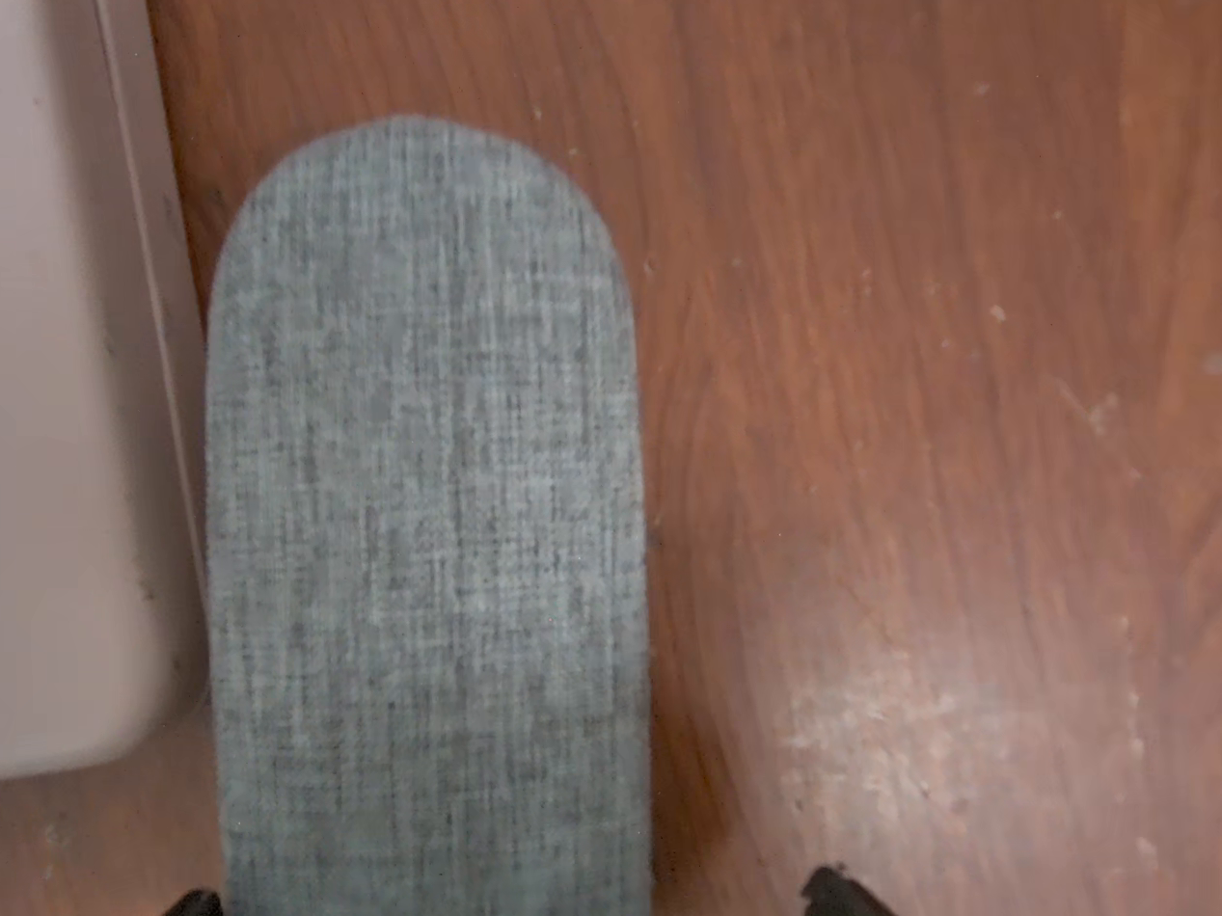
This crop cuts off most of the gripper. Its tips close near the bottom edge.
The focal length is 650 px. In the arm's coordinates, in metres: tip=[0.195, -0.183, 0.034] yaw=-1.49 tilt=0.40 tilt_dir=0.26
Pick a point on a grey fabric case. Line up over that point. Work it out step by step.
Grey fabric case: at (426, 543)
Spot straight below the gripper: (529, 899)
Offset right in the image ≈ -0.012 m
Offset up in the image ≈ 0.050 m
Image right, in the arm's axes = (cos(yaw), sin(yaw)) = (cos(-1.49), sin(-1.49)) = (0.081, -0.997)
Image up, in the arm's axes = (-sin(yaw), cos(yaw)) = (0.997, 0.081)
Move = offset right × image right + offset up × image up = -0.012 × (0.081, -0.997) + 0.050 × (0.997, 0.081) = (0.049, 0.016) m
Goal = tip + move = (0.195, -0.183) + (0.049, 0.016) = (0.244, -0.167) m
Length of the move = √(0.049² + 0.016²) = 0.052 m
Lined up to begin with (within 0.02 m)? 0.052 ≥ 0.02, so no
